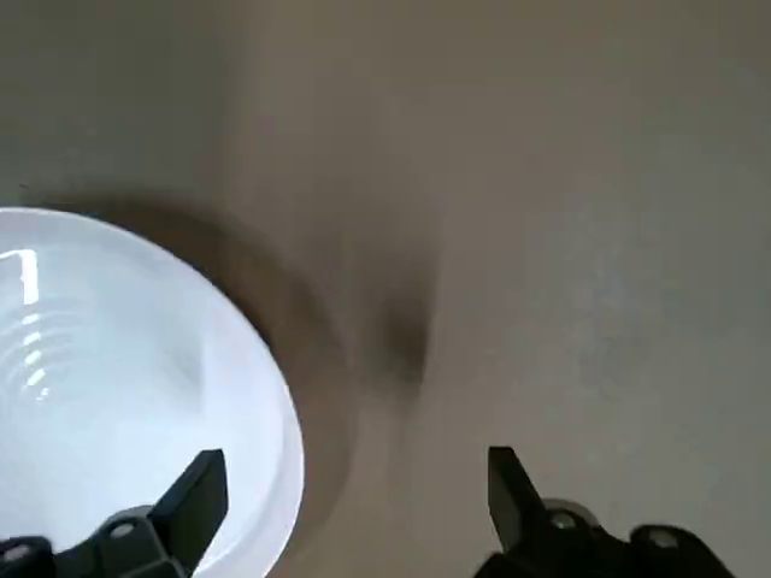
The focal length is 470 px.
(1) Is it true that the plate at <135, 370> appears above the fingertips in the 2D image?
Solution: Yes.
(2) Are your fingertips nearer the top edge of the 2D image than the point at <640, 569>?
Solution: Yes.
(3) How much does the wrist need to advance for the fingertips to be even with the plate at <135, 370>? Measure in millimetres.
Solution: Looks like 37 mm.
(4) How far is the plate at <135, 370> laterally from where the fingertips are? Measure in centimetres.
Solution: 9.5 cm left to line up with the plate at <135, 370>.
